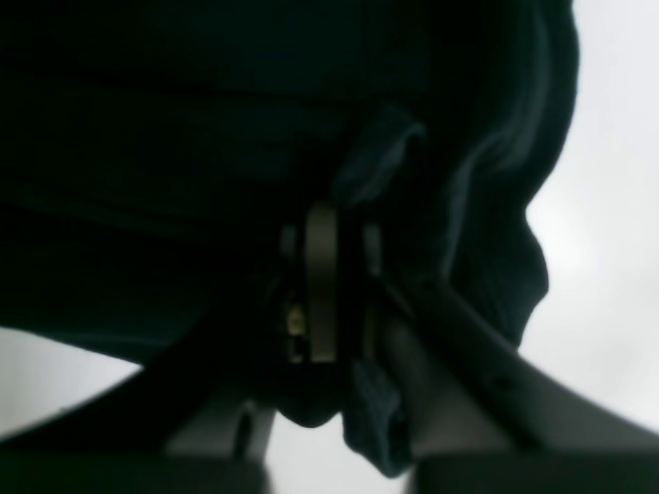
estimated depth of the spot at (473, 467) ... 3.9 cm
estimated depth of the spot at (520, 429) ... 4.8 cm
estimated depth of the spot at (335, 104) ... 13.0 cm
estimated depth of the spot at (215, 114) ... 13.1 cm
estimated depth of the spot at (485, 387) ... 5.5 cm
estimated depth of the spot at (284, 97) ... 13.0 cm
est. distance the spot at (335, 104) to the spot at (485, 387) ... 10.4 cm
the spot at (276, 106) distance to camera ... 13.0 cm
